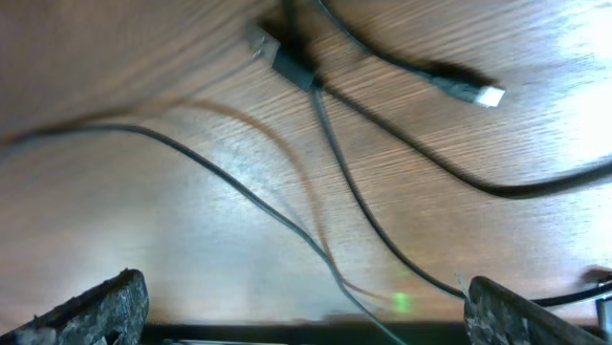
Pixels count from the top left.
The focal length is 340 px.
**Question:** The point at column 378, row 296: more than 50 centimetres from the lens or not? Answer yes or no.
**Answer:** no

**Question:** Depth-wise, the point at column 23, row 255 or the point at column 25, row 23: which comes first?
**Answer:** the point at column 25, row 23

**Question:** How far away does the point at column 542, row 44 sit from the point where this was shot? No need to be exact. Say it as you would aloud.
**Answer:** twelve centimetres

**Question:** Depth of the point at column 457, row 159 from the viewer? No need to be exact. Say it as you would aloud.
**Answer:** sixteen centimetres

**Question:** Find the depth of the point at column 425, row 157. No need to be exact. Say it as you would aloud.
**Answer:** seventeen centimetres

